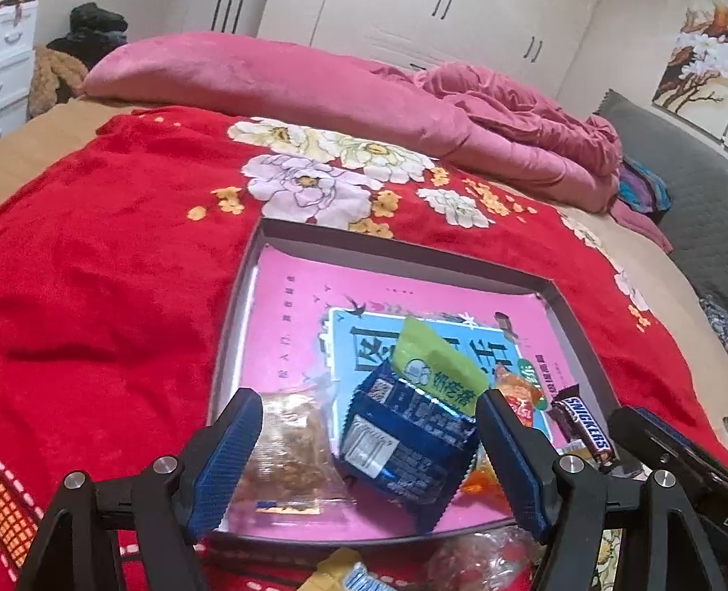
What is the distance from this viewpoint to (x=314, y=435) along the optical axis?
0.499ft

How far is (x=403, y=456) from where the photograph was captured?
0.490ft

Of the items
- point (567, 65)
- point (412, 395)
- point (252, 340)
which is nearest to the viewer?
point (412, 395)

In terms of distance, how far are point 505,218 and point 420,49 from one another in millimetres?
2318

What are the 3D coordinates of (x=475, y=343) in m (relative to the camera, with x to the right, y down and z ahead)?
(0.092, 0.039, 0.277)

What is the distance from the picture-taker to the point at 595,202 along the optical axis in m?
0.88

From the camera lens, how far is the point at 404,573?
13.6 cm

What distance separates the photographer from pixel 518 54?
80.46 inches

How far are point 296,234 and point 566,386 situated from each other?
0.27 metres

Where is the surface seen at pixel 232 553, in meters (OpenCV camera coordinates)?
(-0.063, 0.121, 0.123)

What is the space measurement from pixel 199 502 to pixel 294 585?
0.354ft

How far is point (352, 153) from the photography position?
0.48m

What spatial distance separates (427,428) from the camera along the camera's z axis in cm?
15.3

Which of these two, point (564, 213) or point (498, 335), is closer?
point (498, 335)

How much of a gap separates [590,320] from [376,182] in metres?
0.31

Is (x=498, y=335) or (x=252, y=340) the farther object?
(x=498, y=335)

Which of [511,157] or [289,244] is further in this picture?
[511,157]

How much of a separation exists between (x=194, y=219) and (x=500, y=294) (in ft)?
0.99

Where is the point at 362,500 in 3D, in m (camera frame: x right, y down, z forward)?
(-0.002, 0.108, 0.162)

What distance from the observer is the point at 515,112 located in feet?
2.43

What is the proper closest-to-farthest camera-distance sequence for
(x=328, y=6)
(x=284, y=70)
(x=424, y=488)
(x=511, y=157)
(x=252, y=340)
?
(x=424, y=488) → (x=252, y=340) → (x=284, y=70) → (x=511, y=157) → (x=328, y=6)

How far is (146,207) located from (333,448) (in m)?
0.26

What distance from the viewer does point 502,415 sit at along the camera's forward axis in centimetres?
9.6
